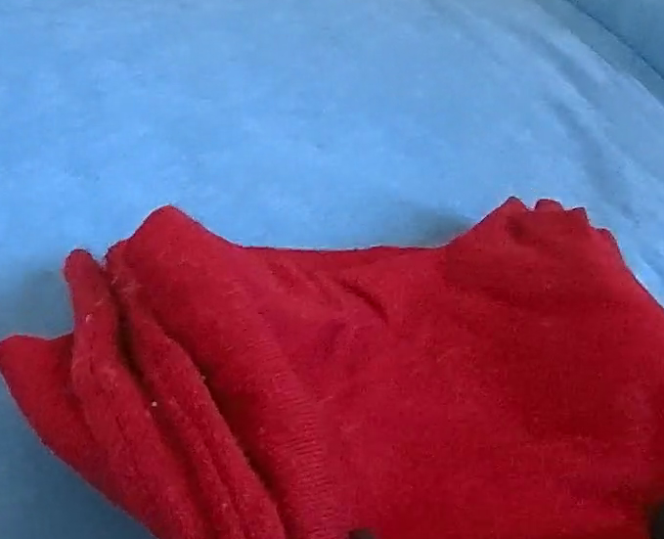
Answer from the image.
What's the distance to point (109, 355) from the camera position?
Approx. 162 mm.
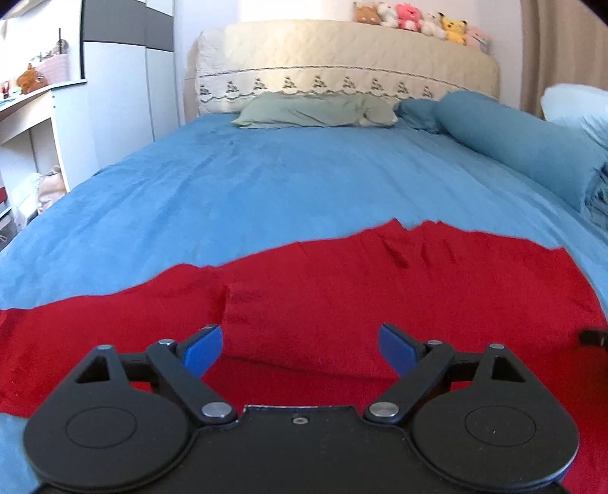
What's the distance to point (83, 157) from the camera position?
Approx. 643 mm.
